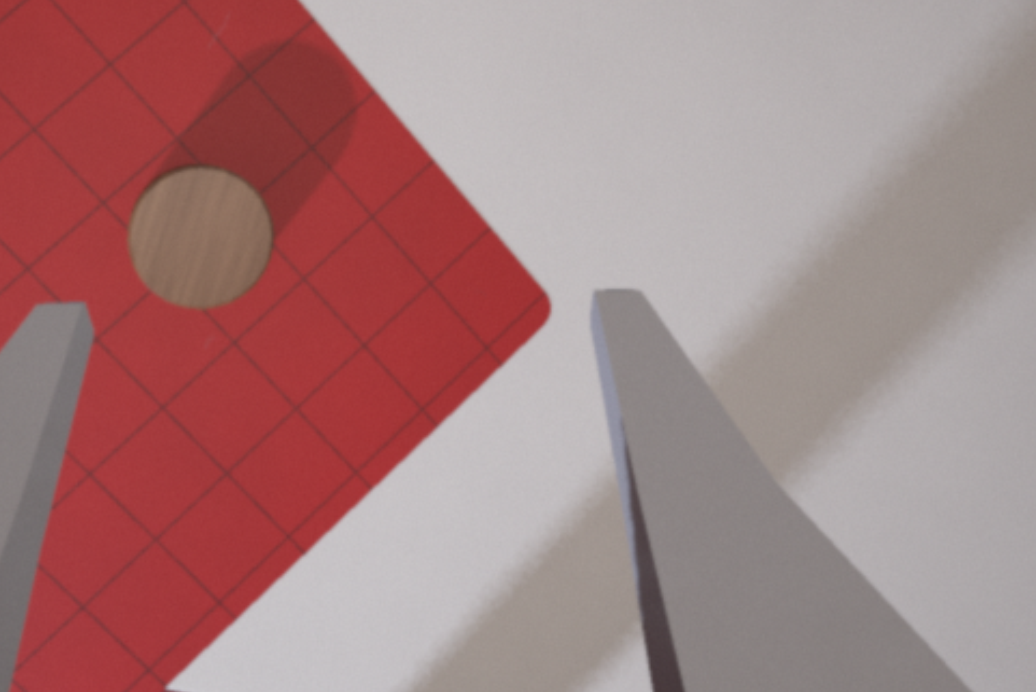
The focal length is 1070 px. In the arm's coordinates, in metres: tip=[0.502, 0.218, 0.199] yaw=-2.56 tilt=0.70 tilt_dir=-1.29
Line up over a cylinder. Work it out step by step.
Cylinder: pixel (201, 236)
Where the gripper would land if lowered straight down: (215, 203)
Offset right in the picture ≈ -0.005 m
Offset up in the picture ≈ -0.012 m
Picture right, in the arm's axes = (cos(yaw), sin(yaw)) = (cos(-2.56), sin(-2.56)) = (-0.836, -0.549)
Picture up, in the arm's axes = (-sin(yaw), cos(yaw)) = (0.549, -0.836)
Move = offset right · picture right + offset up · picture up = -0.005 · (-0.836, -0.549) + (-0.012) · (0.549, -0.836) = (-0.002, 0.013) m
Target = tip + move = (0.502, 0.218) + (-0.002, 0.013) = (0.500, 0.231) m
Distance to move = √((-0.002)² + 0.013²) = 0.013 m
Lined up to begin with (within 0.02 m)? 0.013 < 0.02, so yes
